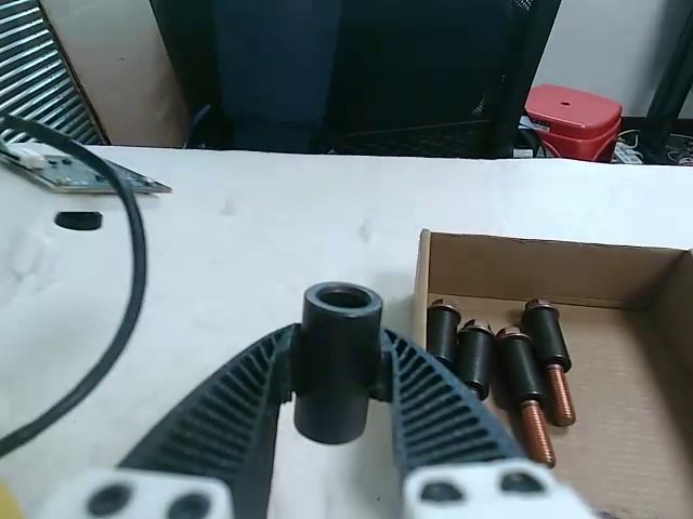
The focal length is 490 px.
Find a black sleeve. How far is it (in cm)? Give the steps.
Pixel: (339, 356)
Edge pixels: (336, 282), (336, 444)
Apparent span = 444 − 282 = 162 px
Physical span ≈ 4.4 cm
Distance = focal length × physical span / apparent span = 490 × 4.4 / 162 = 13.3 cm
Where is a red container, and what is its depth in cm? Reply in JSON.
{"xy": [572, 112], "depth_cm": 128.0}
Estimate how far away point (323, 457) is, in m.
0.227
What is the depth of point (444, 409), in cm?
9.8
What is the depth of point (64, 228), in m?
0.371
